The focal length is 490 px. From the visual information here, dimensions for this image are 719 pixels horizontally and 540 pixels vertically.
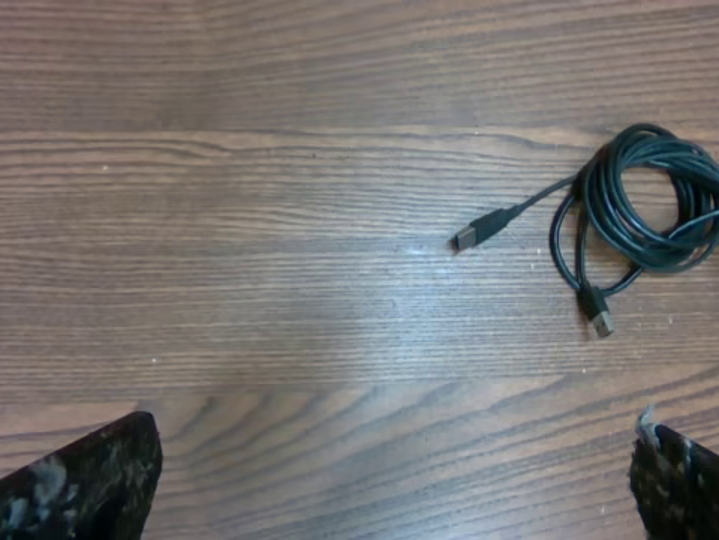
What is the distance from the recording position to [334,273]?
301 millimetres

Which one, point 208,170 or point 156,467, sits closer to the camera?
point 156,467

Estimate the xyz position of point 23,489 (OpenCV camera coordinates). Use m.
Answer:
(-0.044, 0.029, 0.067)

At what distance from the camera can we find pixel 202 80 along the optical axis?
31.9cm

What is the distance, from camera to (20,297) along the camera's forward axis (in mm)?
296

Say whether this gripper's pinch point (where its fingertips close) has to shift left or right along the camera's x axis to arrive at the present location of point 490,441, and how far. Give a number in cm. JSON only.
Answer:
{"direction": "right", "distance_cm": 7.2}

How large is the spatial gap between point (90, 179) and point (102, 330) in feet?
0.301

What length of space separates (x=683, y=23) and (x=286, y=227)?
32.2 cm

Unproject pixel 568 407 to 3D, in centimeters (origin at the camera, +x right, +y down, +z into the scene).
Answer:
(13.0, 8.5, 29.1)

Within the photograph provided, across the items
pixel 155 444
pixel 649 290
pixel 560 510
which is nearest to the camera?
pixel 155 444

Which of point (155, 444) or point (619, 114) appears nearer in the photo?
point (155, 444)

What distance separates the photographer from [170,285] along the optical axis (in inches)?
11.75

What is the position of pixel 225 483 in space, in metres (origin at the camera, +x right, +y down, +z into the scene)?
(-0.075, 0.121, 0.282)

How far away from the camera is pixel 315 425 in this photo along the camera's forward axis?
0.288 m

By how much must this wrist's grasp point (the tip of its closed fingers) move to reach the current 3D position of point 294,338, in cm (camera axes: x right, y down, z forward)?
(-4.6, 0.7, 20.0)

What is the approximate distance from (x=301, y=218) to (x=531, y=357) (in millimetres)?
167

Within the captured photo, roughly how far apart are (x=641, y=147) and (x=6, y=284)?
394 millimetres

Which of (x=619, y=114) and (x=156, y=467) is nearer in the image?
(x=156, y=467)

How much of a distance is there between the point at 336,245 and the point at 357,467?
132 millimetres

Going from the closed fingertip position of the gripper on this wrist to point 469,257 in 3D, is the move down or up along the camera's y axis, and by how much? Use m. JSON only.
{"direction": "up", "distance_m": 0.042}

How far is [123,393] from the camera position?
289 mm

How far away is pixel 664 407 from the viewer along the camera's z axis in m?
0.292

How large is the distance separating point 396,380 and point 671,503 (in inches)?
8.59

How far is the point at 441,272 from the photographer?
0.992 feet

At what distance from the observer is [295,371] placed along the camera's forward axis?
29.2cm

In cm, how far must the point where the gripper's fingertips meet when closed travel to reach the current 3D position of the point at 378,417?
20.1

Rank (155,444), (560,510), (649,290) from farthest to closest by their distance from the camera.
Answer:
(649,290)
(560,510)
(155,444)
